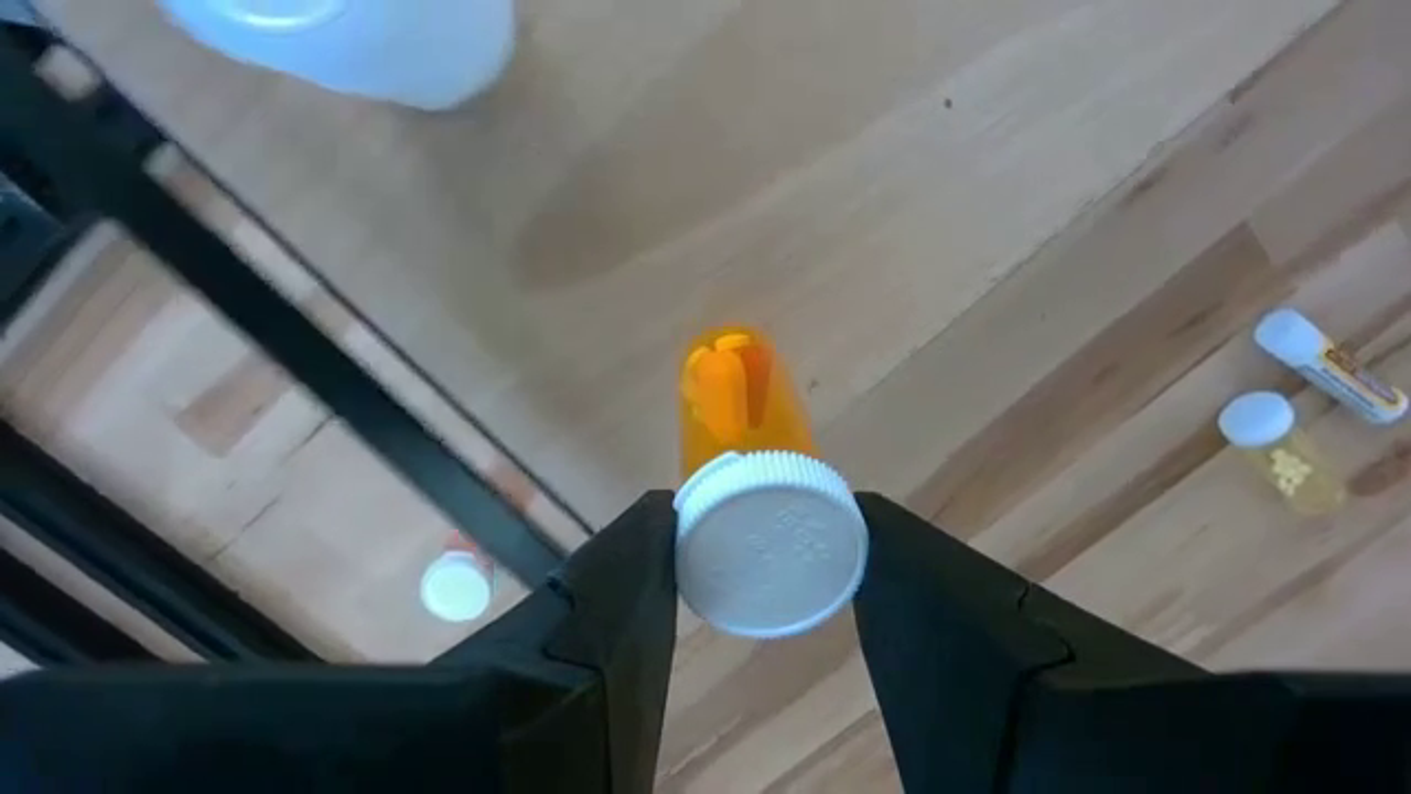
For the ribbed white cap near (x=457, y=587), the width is 0.028 meters.
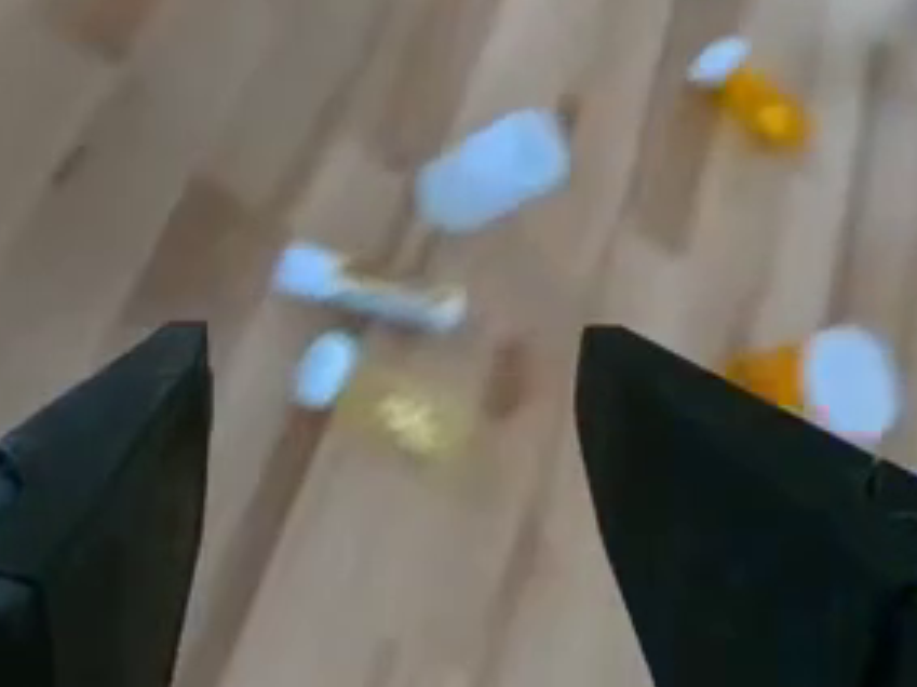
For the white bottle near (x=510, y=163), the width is 0.032 meters.
